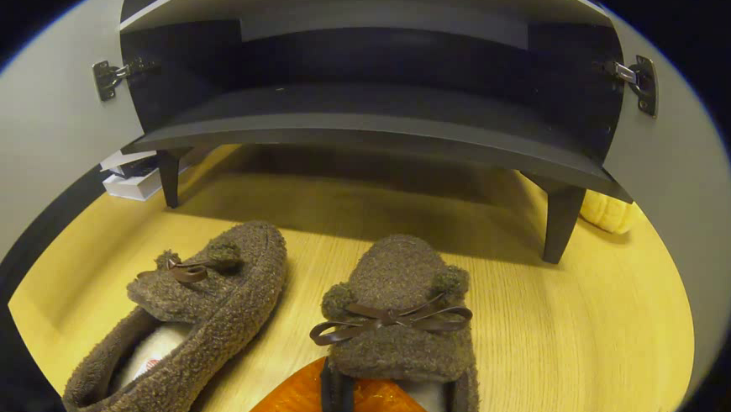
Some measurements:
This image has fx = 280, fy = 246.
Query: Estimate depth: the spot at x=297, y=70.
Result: Its depth is about 363 mm.
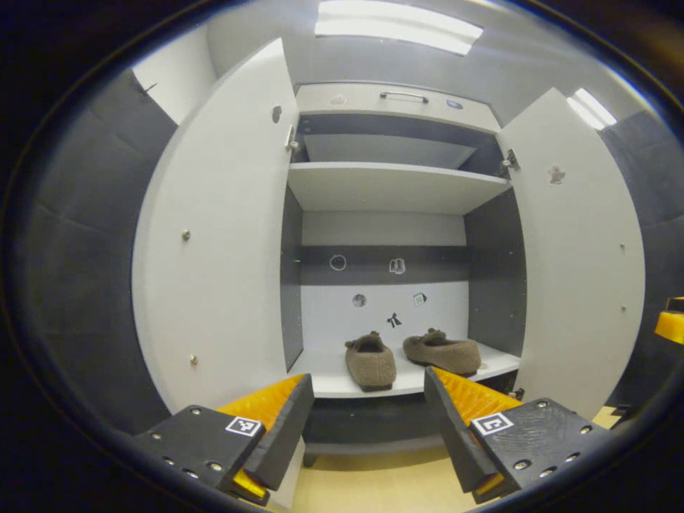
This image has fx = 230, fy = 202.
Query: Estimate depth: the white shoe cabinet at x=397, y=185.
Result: Its depth is about 472 mm.
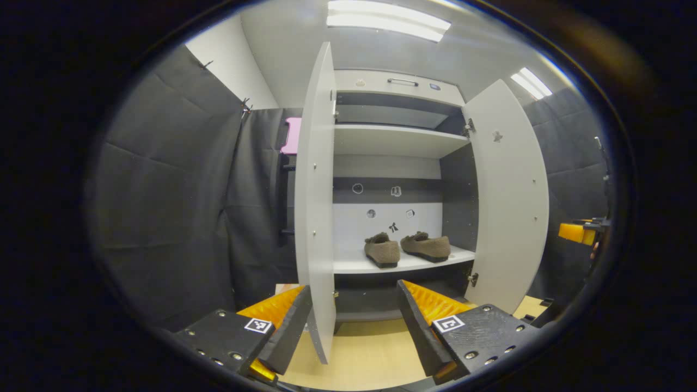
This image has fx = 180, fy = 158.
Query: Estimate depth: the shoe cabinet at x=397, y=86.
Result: Its depth is about 510 mm.
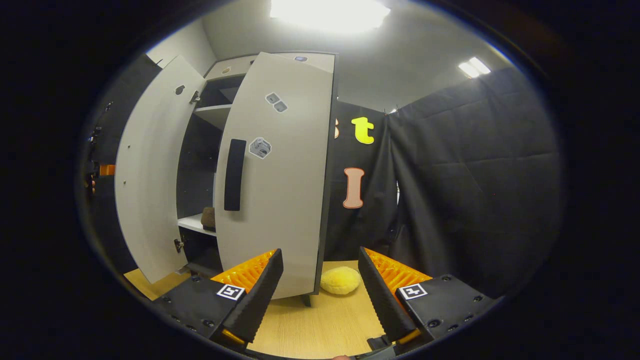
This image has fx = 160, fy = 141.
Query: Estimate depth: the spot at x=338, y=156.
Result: Its depth is about 1077 mm.
